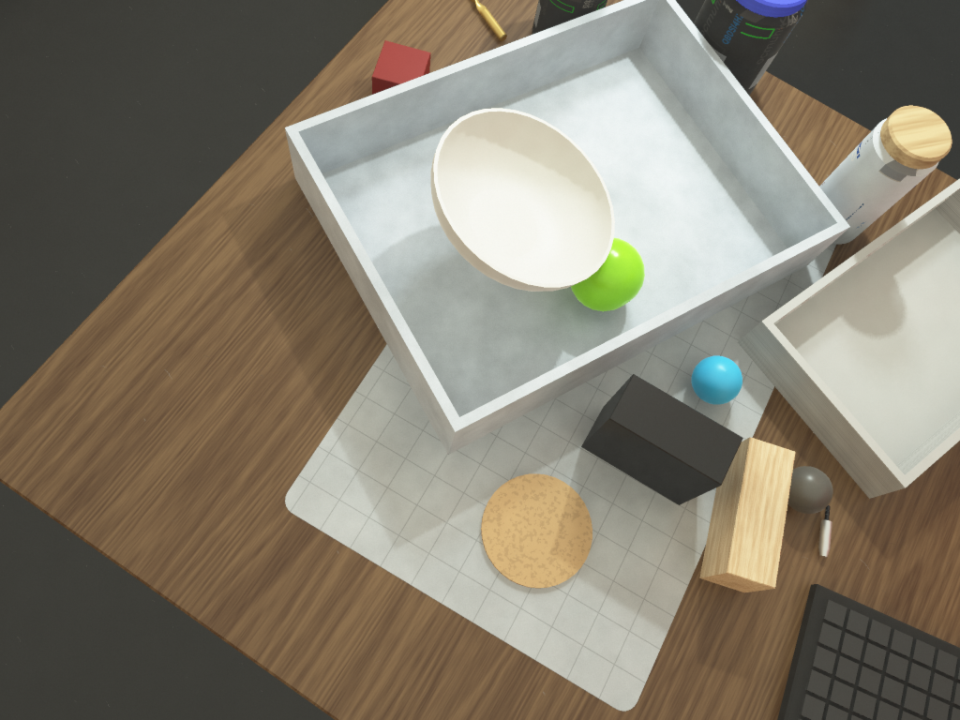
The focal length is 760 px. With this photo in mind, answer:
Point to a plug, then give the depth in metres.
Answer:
[825,534], 0.642 metres

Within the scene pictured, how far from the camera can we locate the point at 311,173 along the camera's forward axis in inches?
24.84

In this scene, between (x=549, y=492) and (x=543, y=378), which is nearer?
(x=543, y=378)

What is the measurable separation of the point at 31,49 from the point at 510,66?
4.587 feet

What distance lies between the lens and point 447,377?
0.659 meters

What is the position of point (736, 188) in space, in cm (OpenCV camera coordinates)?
(25.7, -17.1, 76.1)

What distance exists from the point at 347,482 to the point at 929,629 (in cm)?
49.8

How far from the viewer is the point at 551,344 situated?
2.231 ft

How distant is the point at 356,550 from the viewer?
603 millimetres

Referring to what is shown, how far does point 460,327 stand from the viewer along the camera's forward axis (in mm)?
676

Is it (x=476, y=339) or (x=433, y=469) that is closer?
(x=433, y=469)

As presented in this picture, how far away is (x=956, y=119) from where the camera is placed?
72.61 inches

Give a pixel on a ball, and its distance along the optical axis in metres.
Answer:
(809, 490), 0.623 metres

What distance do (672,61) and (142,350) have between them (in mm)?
579

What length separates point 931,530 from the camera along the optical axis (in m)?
0.663

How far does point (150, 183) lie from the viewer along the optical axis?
1.548 m

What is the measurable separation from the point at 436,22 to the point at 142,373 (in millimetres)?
463

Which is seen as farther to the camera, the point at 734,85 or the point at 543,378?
the point at 734,85

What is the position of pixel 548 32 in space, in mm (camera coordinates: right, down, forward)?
(64, -307, 711)
